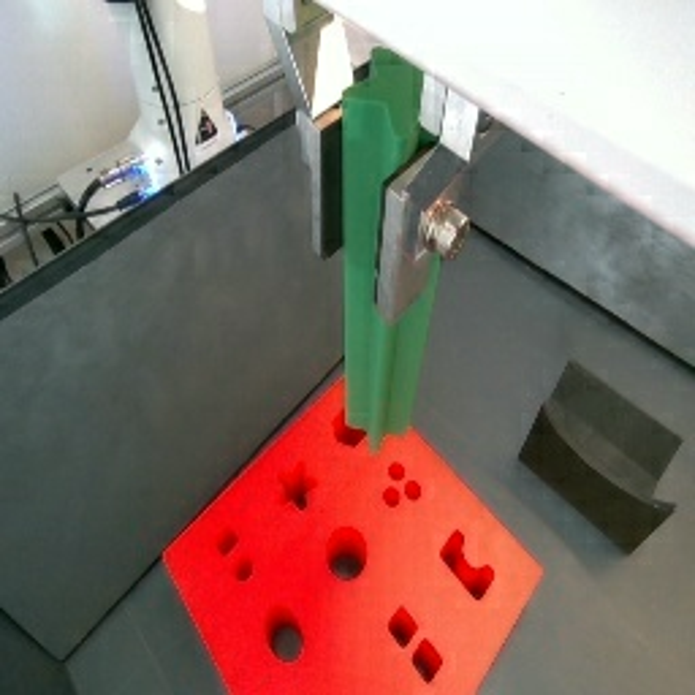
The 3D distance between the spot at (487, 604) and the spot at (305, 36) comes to 33.8 cm.
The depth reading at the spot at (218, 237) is 44.6 cm.
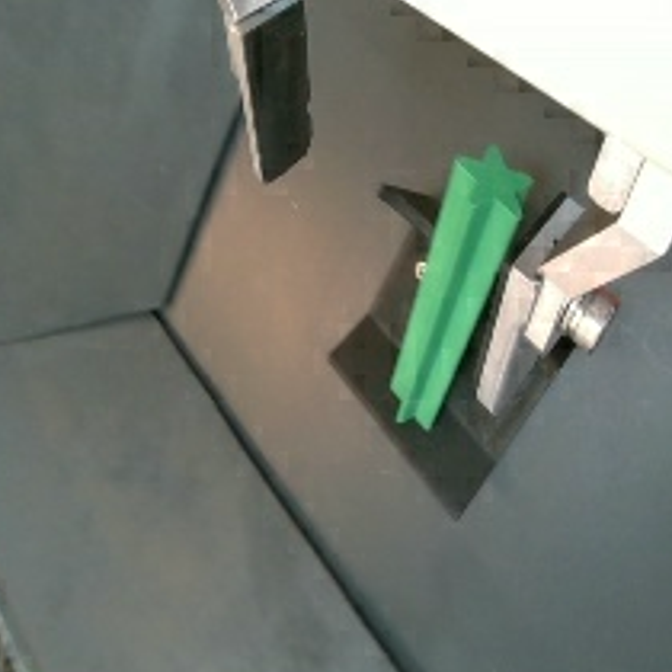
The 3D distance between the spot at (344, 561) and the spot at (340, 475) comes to 5.5 cm.
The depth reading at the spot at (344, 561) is 40.4 cm.
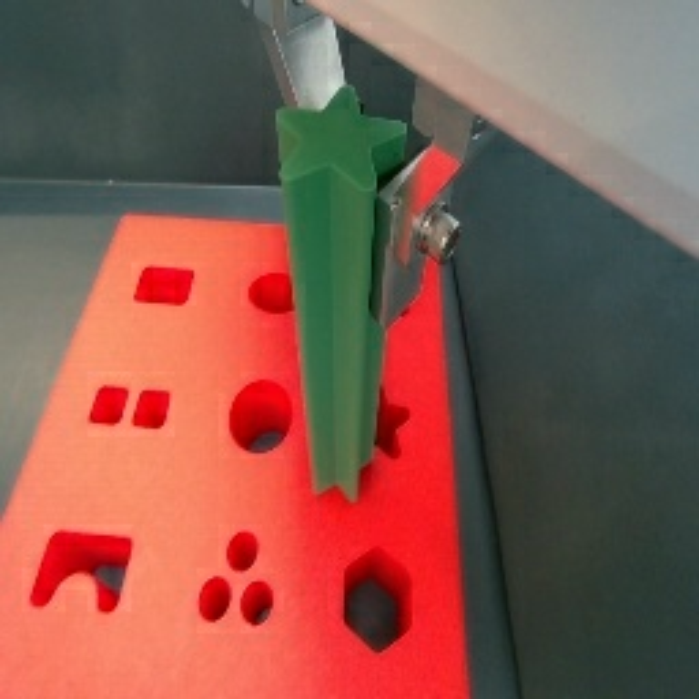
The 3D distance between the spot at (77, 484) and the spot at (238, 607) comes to 10.0 cm.
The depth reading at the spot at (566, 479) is 23.7 cm.
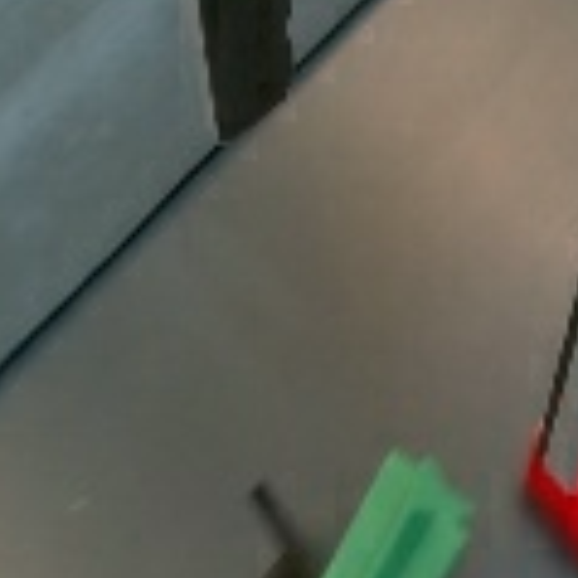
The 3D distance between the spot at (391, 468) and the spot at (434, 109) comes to 23.0 cm.
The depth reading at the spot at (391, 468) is 25.3 cm.
